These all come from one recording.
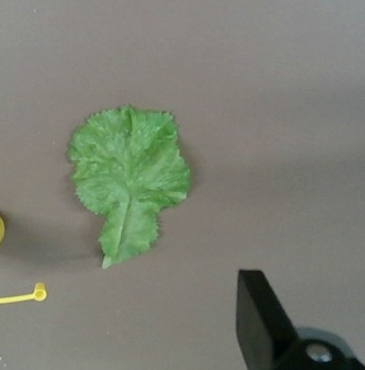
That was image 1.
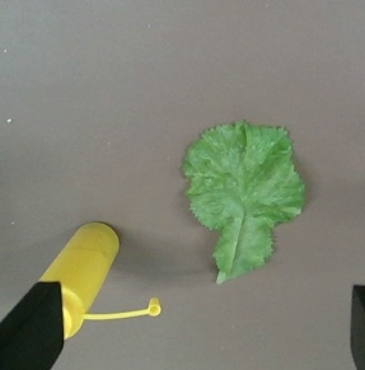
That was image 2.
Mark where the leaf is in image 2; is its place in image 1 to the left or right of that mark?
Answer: Left.
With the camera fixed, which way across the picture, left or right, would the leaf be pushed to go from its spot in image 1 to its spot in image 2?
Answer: Right.
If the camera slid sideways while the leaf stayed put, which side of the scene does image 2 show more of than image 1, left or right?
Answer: Left.
